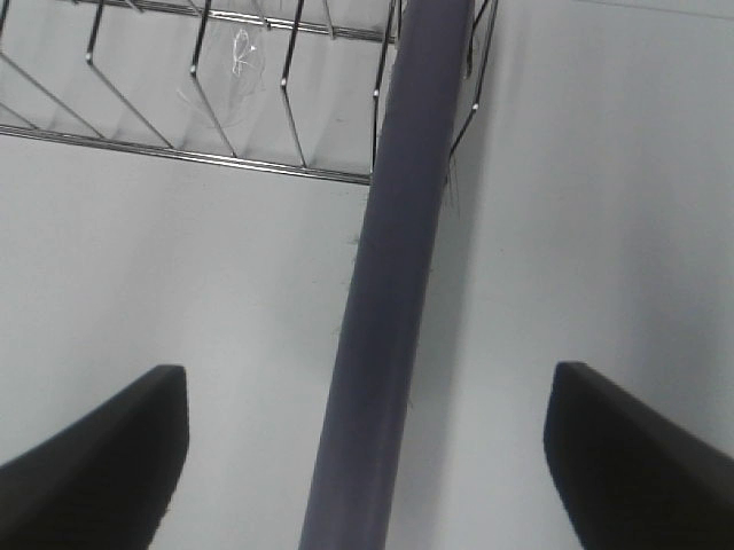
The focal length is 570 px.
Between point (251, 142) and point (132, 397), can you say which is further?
point (251, 142)

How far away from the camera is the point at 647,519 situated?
85mm

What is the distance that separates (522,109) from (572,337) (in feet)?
0.440

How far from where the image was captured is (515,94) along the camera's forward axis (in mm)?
337

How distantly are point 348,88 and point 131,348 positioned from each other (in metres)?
0.192

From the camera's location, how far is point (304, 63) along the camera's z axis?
340 millimetres

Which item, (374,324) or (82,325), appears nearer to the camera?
(374,324)

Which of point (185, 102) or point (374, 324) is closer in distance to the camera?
point (374, 324)

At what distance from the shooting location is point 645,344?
0.320 m

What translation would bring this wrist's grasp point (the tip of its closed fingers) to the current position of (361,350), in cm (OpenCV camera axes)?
(-0.2, 0.3, 8.8)

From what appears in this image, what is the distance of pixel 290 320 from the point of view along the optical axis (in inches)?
12.65

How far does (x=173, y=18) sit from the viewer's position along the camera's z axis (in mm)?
343

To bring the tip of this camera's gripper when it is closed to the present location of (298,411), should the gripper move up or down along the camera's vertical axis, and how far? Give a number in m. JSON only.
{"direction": "down", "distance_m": 0.055}

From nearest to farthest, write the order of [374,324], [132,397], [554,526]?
[132,397]
[374,324]
[554,526]

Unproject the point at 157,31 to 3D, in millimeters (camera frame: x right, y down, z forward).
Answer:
(-124, -132, 341)

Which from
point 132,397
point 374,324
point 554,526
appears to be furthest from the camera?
point 554,526

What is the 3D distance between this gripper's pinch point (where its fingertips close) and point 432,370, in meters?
0.204

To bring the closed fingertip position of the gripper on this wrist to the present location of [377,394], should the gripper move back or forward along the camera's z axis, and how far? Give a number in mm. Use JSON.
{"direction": "forward", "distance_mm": 81}

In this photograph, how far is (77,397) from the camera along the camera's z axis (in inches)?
12.43

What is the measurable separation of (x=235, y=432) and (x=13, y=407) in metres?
0.121

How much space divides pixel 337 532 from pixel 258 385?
13.7cm

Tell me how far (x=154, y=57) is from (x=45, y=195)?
10.1cm

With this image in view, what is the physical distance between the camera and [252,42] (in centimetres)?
34.1

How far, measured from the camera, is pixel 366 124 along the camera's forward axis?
1.100 ft

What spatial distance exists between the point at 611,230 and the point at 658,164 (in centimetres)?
4.8

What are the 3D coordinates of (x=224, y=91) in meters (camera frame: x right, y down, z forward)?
(-0.084, -0.096, 0.337)

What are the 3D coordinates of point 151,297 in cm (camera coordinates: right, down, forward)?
(-12.0, 2.4, 32.3)
